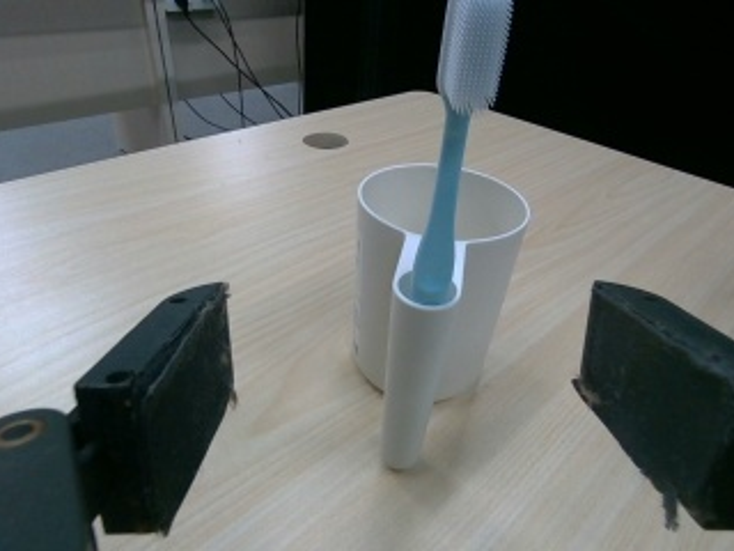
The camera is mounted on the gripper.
1. What's the depth to the point at (125, 251)?
Options: 33.9 centimetres | 53.0 centimetres
33.9 centimetres
2. what is distance of the point at (331, 152) to the camera
Options: 102.0 centimetres | 50.0 centimetres | 208.2 centimetres
50.0 centimetres
3. Is the point at (118, 458) nearer to the camera than the point at (453, 476), or the other way round?
Options: the point at (118, 458) | the point at (453, 476)
the point at (118, 458)
4. Tell me the distance from the camera to the cup at (480, 262).
Options: 70.6 centimetres | 134.6 centimetres | 37.1 centimetres | 19.5 centimetres
19.5 centimetres
